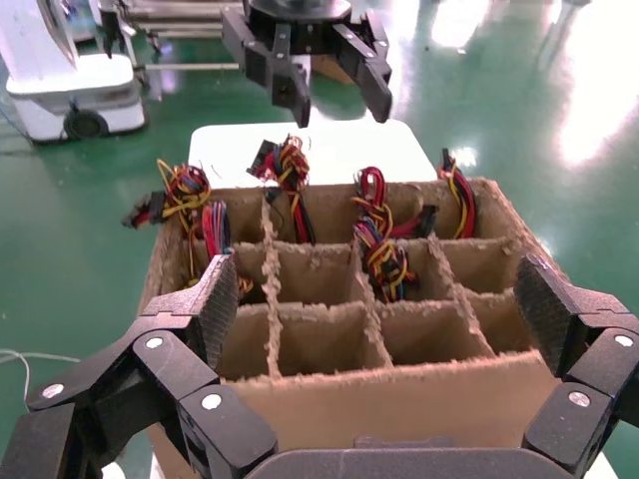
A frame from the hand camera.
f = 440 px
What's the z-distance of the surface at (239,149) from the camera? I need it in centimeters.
roughly 110.4 cm
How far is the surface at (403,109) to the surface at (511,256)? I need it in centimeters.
roughly 255.3 cm
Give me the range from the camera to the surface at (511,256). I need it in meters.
roughly 0.481 m
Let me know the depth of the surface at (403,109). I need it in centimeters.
roughly 285.4 cm
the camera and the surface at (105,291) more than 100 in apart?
no
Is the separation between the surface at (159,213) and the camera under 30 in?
yes
